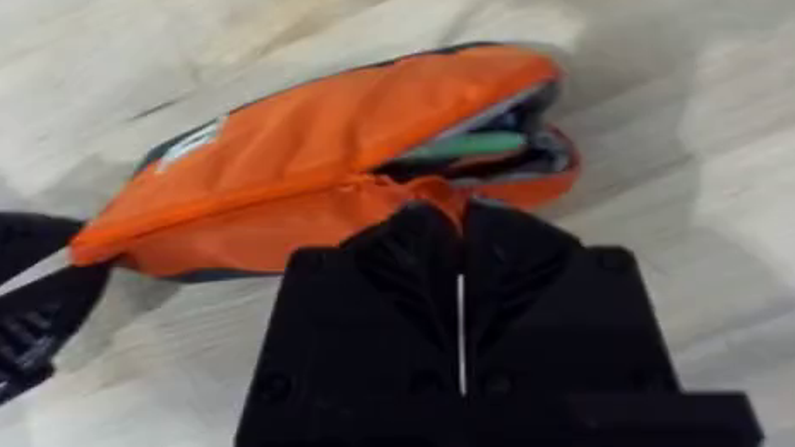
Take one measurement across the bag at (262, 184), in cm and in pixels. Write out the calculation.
Real size ≈ 20.6 cm
Edges: (81, 232), (542, 112)
Size in pixels = √((542 - 81)² + (232 - 112)²) = 476 px
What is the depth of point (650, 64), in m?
0.307
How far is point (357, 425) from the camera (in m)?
0.095
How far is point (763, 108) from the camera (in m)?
0.303
